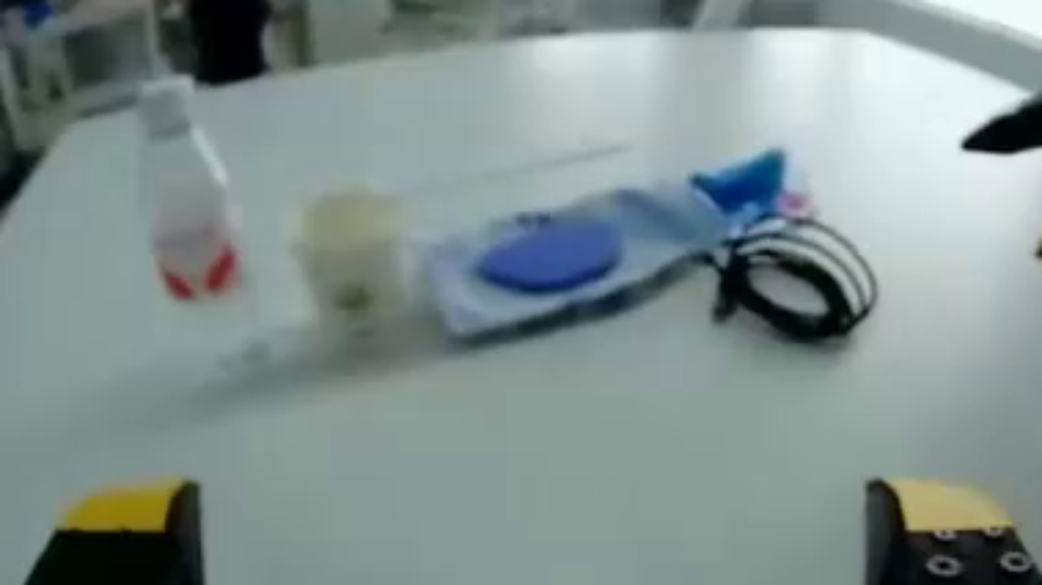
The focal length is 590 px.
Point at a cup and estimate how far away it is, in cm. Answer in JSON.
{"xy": [350, 234], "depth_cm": 33.2}
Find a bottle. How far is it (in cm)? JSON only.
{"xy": [185, 174], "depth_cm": 25.5}
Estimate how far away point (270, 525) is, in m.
0.229
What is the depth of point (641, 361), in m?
0.338
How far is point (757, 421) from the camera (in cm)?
29.2
